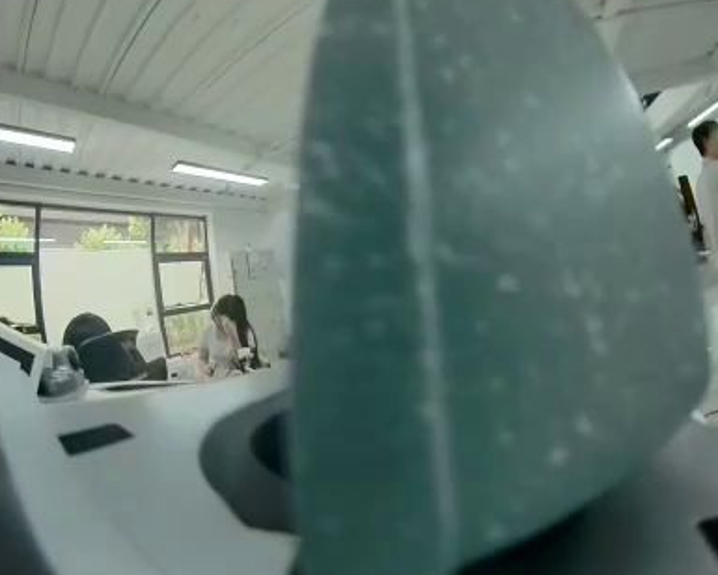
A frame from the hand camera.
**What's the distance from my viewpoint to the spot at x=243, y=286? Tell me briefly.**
From where the picture was taken, the spot at x=243, y=286 is about 14.9 ft away.

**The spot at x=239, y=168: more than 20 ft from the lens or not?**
no

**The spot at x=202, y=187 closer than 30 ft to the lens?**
yes

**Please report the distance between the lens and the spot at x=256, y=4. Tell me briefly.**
The camera sees the spot at x=256, y=4 at a depth of 3.9 ft.

